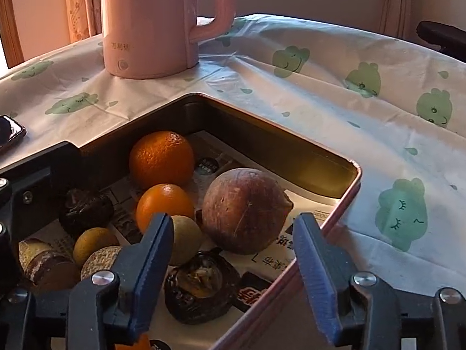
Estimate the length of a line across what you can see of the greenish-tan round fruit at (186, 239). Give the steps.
True span ≈ 2.3 cm
Edge pixels: (185, 263), (188, 217)
Apparent span = √((188 - 185)² + (263 - 217)²) = 46 px
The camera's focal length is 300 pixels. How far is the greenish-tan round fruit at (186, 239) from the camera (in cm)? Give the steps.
Distance from the camera = focal length · true span / apparent span = 300 · 2.3 / 46 = 15.0 cm
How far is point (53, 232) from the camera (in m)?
0.176
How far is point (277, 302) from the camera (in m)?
0.119
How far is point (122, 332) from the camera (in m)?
0.063
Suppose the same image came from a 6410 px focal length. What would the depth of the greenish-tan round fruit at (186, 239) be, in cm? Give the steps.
Distance from the camera = focal length · true span / apparent span = 6410 · 2.3 / 46 = 320.5 cm
